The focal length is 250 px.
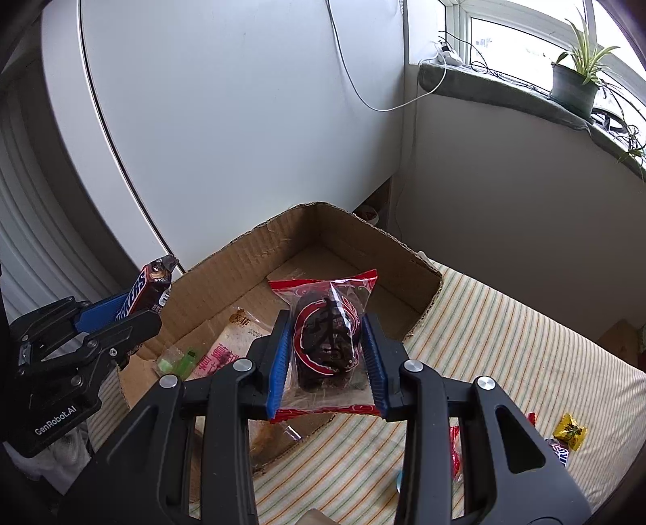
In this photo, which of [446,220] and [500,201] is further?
[446,220]

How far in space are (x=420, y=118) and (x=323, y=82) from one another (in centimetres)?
35.0

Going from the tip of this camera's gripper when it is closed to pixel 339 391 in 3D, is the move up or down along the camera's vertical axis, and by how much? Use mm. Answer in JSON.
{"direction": "down", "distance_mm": 24}

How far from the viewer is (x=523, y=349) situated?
18.1 centimetres

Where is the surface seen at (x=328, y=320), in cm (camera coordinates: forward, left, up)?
(10.0, -0.1, -2.6)

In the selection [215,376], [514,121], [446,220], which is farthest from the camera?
[446,220]

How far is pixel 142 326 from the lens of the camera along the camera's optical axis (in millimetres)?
114

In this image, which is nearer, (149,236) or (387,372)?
(387,372)

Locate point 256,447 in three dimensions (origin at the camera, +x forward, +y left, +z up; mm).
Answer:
(127, 46, -130)

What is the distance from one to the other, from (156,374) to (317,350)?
0.203m

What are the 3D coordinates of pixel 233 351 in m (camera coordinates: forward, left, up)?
(0.175, 0.072, -0.075)

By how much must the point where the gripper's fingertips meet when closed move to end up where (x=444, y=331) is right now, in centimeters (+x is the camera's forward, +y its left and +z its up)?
(8.3, -11.4, -3.6)

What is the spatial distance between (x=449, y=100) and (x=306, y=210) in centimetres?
49.1

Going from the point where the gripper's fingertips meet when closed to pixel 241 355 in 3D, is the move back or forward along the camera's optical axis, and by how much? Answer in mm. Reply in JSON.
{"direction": "forward", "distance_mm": 42}

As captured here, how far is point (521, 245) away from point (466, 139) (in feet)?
1.066

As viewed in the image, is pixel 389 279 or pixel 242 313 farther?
pixel 389 279

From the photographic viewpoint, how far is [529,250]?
516mm

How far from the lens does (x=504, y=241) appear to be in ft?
1.855

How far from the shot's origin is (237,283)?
0.813 ft

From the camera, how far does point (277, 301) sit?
0.249 m

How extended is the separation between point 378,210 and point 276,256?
58.5 cm

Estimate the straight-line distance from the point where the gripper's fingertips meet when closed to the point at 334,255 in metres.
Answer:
0.160

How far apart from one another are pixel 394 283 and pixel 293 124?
0.819ft

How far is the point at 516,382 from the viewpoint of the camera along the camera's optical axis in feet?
0.527

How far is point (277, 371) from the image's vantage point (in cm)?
8.0

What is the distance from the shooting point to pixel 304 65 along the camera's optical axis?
26.9cm

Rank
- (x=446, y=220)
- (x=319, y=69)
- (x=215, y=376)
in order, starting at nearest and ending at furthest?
(x=215, y=376), (x=319, y=69), (x=446, y=220)
